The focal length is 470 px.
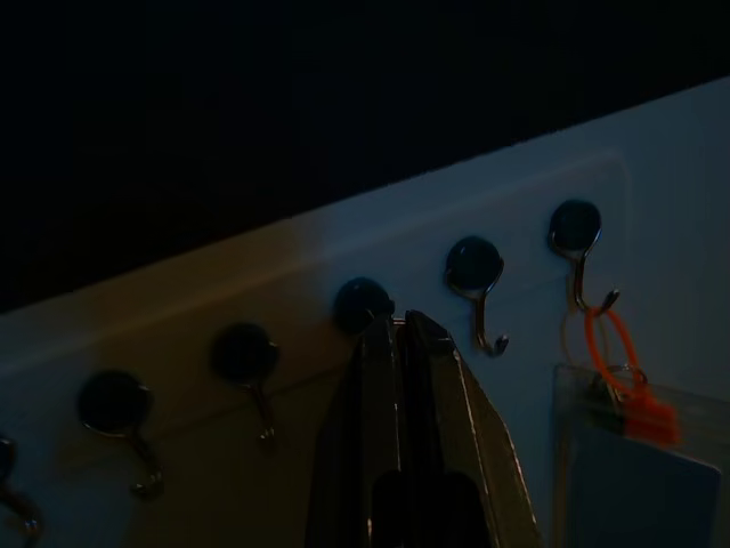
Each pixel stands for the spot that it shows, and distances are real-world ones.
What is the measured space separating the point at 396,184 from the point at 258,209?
0.040 m

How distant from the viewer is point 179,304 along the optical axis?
0.114 meters

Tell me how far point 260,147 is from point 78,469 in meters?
0.092

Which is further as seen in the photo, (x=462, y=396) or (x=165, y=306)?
(x=165, y=306)

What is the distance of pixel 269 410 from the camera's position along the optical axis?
0.408 ft

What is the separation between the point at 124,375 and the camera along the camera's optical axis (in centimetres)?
11.2

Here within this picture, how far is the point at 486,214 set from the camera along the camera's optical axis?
0.470 ft

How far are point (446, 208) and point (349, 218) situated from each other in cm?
2.9

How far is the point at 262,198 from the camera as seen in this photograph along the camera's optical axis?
0.129 metres

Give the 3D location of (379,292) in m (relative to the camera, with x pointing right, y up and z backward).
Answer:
(0.003, -0.005, -0.134)

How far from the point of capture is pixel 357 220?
13.4cm

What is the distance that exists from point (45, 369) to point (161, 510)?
1.81 inches

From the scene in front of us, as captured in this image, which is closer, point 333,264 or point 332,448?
point 332,448

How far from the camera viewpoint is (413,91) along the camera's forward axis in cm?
13.6

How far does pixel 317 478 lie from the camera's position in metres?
0.068

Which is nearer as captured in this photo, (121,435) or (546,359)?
(121,435)

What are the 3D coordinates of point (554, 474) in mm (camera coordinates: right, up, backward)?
(66, -72, -167)

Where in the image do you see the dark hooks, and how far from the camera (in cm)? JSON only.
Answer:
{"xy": [362, 304], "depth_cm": 12.7}
